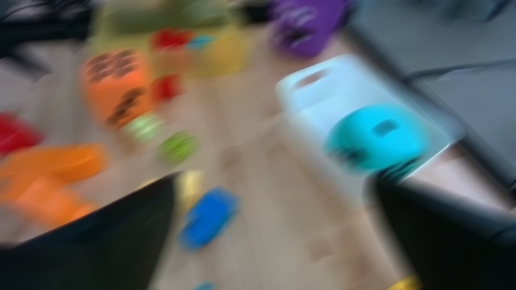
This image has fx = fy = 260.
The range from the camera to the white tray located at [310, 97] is 420 mm.
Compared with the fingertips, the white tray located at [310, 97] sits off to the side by 75 mm to the right.
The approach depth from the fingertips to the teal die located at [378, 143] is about 172 mm.
